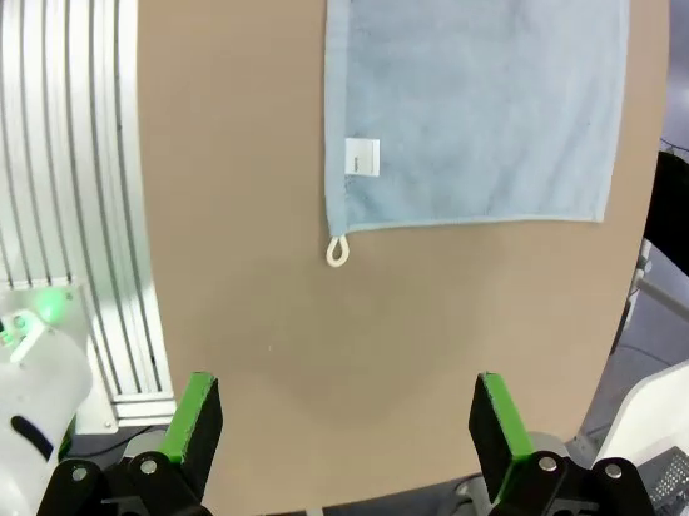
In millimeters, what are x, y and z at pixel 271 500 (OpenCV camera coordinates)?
(-94, 315, 526)

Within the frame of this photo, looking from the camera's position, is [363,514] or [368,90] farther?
[363,514]

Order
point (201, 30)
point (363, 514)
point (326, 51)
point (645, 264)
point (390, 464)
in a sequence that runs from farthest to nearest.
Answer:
point (363, 514)
point (645, 264)
point (390, 464)
point (326, 51)
point (201, 30)

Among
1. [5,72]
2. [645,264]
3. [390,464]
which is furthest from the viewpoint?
[645,264]

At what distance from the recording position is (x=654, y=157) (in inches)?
19.03

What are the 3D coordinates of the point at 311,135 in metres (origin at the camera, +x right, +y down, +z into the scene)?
(-0.028, -0.104, 0.376)

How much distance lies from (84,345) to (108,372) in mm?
60

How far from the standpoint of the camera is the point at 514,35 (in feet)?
1.25

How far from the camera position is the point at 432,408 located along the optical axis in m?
0.53

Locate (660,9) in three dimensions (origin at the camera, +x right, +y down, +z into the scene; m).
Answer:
(0.401, -0.314, 0.407)

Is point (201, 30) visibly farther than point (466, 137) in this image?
No

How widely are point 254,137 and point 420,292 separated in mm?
226

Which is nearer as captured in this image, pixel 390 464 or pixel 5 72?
pixel 5 72

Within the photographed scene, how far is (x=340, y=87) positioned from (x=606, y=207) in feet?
1.17

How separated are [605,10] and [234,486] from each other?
2.333ft

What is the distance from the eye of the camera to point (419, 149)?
0.40 meters

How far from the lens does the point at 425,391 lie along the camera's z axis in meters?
0.52

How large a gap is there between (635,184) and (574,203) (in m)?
0.12

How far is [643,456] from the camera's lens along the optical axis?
80.5cm

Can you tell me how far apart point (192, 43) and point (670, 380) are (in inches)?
37.43

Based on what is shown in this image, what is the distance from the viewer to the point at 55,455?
1.274 feet

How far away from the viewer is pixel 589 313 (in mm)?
548

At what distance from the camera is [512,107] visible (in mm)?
408
